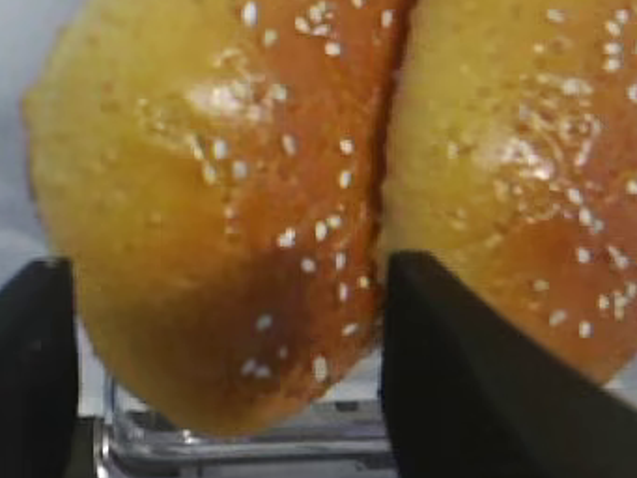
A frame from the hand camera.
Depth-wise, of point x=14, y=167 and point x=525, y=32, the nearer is point x=525, y=32.
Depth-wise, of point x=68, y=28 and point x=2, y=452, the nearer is point x=2, y=452.
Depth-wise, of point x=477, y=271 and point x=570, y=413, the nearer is point x=570, y=413.
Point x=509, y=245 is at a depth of 0.139 m.
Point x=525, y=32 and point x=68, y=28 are 0.068 m apart.
